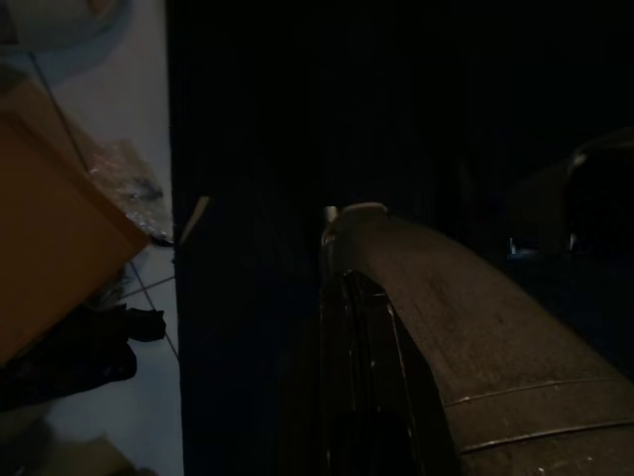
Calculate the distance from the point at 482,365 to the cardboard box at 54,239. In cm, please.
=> 45.2
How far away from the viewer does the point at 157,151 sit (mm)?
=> 582
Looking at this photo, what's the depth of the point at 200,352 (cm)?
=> 68.1
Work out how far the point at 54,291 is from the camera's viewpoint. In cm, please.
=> 38.8
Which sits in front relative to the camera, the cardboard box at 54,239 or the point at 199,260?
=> cardboard box at 54,239
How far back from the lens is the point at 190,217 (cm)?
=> 63.1
